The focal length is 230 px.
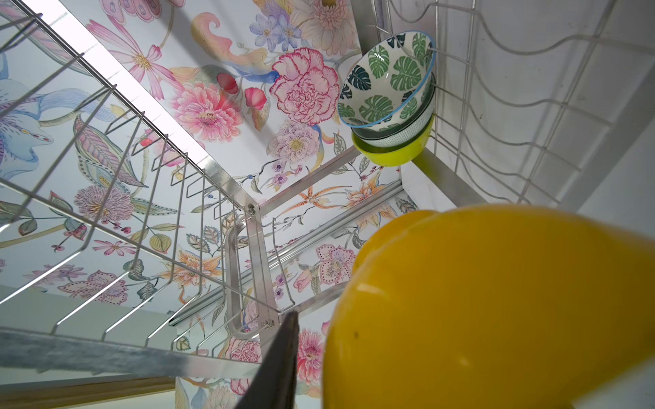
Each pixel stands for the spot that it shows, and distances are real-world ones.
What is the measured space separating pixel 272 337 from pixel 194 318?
28.90 inches

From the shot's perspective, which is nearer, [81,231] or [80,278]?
[81,231]

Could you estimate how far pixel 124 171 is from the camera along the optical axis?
0.437m

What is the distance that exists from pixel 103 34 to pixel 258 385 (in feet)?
1.445

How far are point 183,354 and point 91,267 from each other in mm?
638

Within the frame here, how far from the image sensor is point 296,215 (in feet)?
2.359

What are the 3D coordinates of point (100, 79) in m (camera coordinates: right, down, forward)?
(-0.226, -0.111, 0.237)

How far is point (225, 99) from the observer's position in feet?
1.367

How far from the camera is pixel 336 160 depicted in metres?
0.416

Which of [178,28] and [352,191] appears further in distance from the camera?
[352,191]

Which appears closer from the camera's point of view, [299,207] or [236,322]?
[236,322]

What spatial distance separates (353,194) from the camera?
2.458 feet

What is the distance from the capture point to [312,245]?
0.811 m

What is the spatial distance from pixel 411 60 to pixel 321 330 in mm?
670

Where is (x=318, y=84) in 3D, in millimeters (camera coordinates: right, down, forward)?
(-1, -205, 455)

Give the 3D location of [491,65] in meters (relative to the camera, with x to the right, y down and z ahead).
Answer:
(0.172, -0.120, 0.228)

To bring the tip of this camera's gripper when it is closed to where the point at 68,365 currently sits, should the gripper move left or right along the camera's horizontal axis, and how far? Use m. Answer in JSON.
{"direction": "left", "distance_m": 0.126}

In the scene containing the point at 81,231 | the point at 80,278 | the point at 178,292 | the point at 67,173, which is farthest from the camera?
the point at 178,292

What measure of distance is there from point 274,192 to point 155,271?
0.415 meters

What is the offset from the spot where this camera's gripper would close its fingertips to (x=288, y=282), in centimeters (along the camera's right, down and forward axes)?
(-10.2, 23.1, 68.4)

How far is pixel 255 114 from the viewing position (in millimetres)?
455

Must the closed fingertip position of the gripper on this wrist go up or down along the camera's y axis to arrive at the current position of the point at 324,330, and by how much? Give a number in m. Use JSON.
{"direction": "down", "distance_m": 0.325}

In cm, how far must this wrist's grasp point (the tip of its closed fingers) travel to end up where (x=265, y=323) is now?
22.9

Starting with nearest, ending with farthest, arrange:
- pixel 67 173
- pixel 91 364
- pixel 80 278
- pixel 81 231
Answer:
pixel 91 364 < pixel 67 173 < pixel 81 231 < pixel 80 278

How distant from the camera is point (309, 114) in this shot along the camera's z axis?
495mm

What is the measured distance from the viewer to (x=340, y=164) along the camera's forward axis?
424 millimetres

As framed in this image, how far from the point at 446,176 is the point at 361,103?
0.149 m
